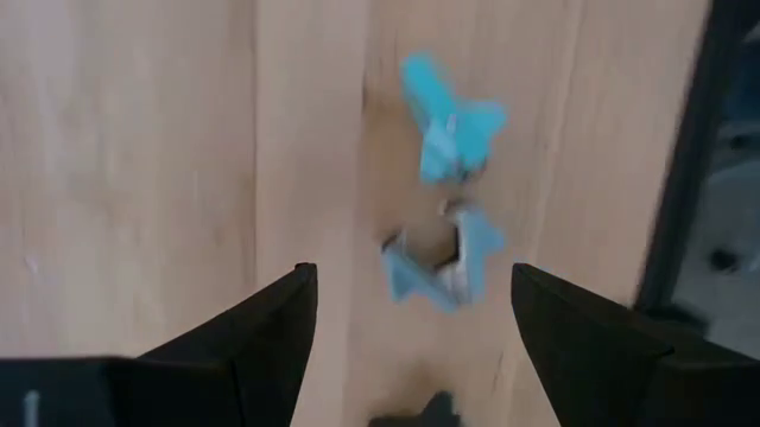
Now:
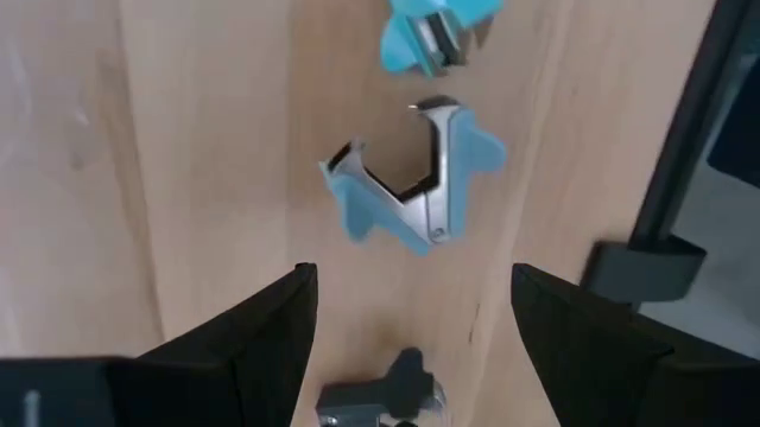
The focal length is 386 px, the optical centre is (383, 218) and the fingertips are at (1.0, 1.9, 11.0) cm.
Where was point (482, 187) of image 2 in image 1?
[495, 263]
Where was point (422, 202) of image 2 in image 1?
[448, 274]
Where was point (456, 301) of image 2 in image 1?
[480, 353]
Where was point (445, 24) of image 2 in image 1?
[462, 151]
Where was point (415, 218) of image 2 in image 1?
[443, 285]
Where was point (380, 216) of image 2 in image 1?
[416, 282]
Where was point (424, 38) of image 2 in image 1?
[448, 161]
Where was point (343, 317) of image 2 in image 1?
[389, 363]
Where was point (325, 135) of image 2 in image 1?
[380, 226]
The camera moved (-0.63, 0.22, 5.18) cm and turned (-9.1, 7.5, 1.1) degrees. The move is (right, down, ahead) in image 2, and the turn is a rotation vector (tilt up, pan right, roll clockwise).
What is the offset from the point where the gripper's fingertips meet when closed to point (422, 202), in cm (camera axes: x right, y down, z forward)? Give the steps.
In image 1: (448, 274)
Lens distortion: small
With the camera's turn undone = (448, 274) rotated by (9.1, -7.5, -1.1) degrees = (397, 211)
Shift in x = 397 - 422 = -25 px
Pixels from centre = 397 - 383 = 14 px
Depth = (focal length * move right - pixels from centre * move ahead) / shift = (386 * (-0.63) - 14 * 5.18) / (-25) = (-243.18 - 72.52) / (-25) = -315.7 / (-25) = 12.6 cm
Right of the camera = (x - centre x) * depth / focal length = (422 - 383) * 12.6 / 386 = 1.3 cm
Down from the camera = (y - centre y) * depth / focal length = (202 - 218) * 12.6 / 386 = -0.5 cm
From the fingertips = (right, down, depth) - fingertips = (1.3, -0.5, 12.6) - (1.0, 1.9, 11.0) = (0.3, -2.4, 1.6) cm
Is that point where the fingertips would close? no
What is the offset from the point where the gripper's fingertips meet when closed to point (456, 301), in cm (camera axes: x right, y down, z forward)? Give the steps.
In image 1: (480, 353)
Lens distortion: small
With the camera's turn undone = (480, 353) rotated by (9.1, -7.5, -1.1) degrees = (427, 284)
Shift in x = 427 - 456 = -29 px
Pixels from centre = 427 - 383 = 44 px
Depth = (focal length * move right - pixels from centre * move ahead) / shift = (386 * (-0.63) - 44 * 5.18) / (-29) = (-243.18 - 227.92) / (-29) = -471.1 / (-29) = 16.2 cm
Right of the camera = (x - centre x) * depth / focal length = (456 - 383) * 16.2 / 386 = 3.1 cm
Down from the camera = (y - centre y) * depth / focal length = (301 - 218) * 16.2 / 386 = 3.5 cm
From the fingertips = (right, down, depth) - fingertips = (3.1, 3.5, 16.2) - (1.0, 1.9, 11.0) = (2.1, 1.6, 5.2) cm
Is that point where the fingertips would close? no
